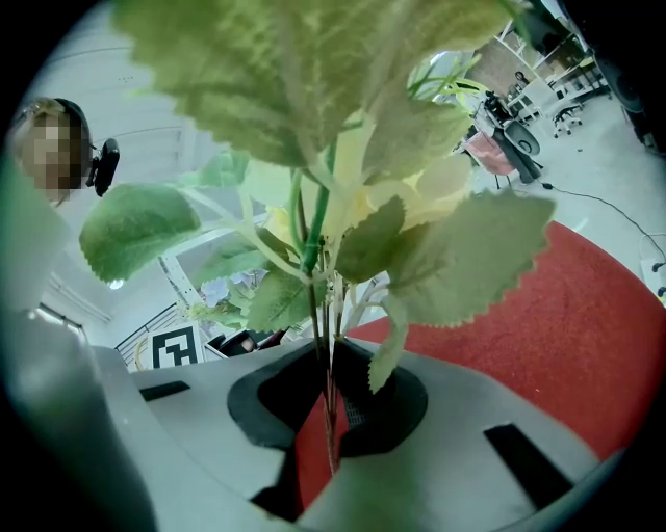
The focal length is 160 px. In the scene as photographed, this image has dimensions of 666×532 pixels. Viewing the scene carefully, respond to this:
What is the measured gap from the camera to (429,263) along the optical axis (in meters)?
0.072
